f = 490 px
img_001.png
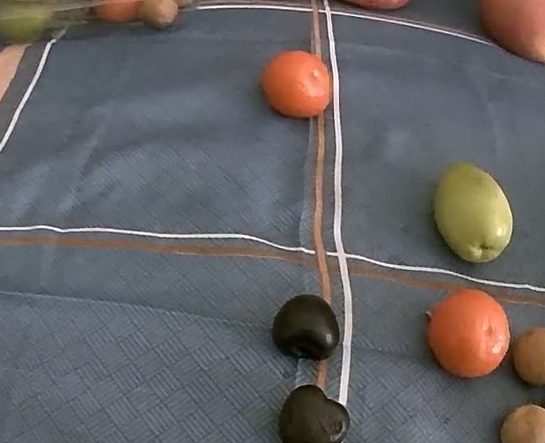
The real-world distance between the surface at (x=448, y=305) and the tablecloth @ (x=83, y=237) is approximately 0.17 metres.
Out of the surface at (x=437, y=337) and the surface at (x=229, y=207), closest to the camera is the surface at (x=437, y=337).
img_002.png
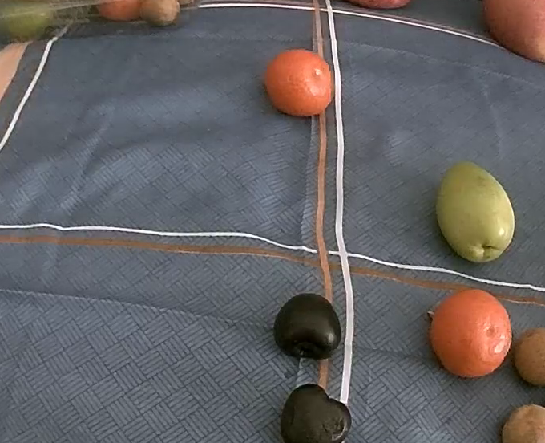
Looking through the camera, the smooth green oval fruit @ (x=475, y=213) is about 0.21 metres away.
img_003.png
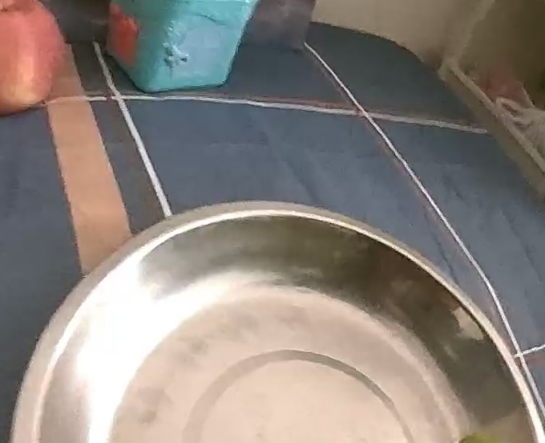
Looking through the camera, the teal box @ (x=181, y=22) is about 0.28 metres away.
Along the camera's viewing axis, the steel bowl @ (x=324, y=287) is 0.24 metres out.
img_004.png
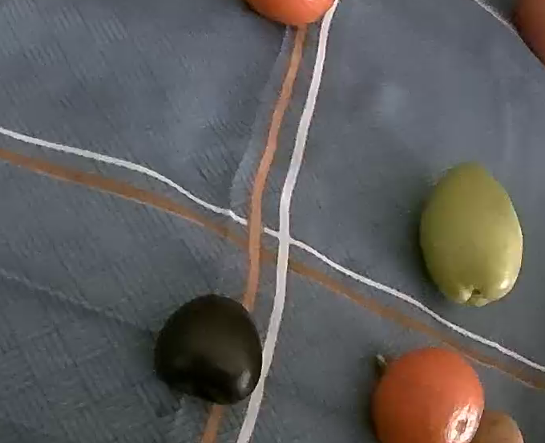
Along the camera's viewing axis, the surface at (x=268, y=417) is 0.13 metres out.
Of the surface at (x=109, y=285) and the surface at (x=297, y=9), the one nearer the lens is the surface at (x=109, y=285).
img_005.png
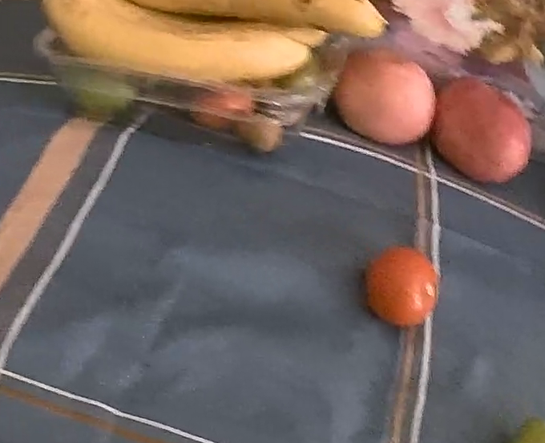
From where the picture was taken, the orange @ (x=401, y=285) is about 0.23 metres away.
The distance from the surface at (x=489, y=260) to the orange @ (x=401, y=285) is 0.10 metres.
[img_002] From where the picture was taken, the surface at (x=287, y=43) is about 0.32 metres away.
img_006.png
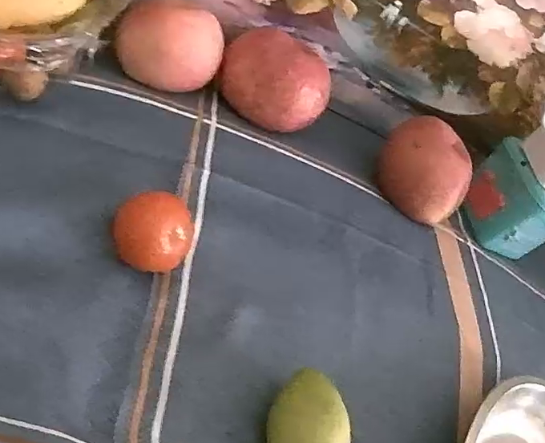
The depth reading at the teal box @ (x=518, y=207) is 0.38 metres.
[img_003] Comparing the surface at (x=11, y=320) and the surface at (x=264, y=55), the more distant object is the surface at (x=264, y=55).
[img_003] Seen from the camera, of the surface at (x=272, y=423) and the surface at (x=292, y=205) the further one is the surface at (x=292, y=205).
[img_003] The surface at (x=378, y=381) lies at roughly 0.22 metres from the camera.
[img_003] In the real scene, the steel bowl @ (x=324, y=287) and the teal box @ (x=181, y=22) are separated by 0.18 metres, point to point.
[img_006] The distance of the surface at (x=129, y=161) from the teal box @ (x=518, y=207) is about 0.31 metres.
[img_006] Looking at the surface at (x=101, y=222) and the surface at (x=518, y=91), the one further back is the surface at (x=518, y=91).
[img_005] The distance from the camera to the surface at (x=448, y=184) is 0.33 metres.
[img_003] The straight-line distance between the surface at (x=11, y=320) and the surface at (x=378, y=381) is 0.17 metres.
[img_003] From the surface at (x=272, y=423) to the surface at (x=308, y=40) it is 0.38 metres.
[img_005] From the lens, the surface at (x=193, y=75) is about 0.27 metres away.
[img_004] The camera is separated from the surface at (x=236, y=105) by 0.16 metres.
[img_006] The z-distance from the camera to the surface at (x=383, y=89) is 0.40 metres.
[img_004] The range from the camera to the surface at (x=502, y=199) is 0.16 metres.
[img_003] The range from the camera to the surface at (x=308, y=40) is 0.46 metres.
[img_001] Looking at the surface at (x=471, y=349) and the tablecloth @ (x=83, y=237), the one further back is the tablecloth @ (x=83, y=237).
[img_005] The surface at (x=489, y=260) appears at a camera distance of 0.29 metres.
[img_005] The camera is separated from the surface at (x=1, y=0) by 0.43 metres.
